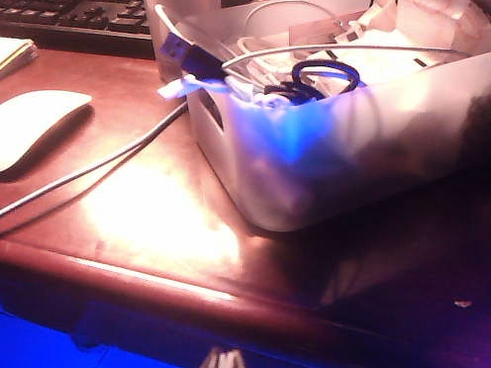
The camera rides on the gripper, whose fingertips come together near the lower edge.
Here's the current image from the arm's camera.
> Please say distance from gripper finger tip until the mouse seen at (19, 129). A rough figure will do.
316 mm.
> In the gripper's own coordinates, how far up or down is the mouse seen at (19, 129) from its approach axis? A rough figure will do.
Down 54 mm.
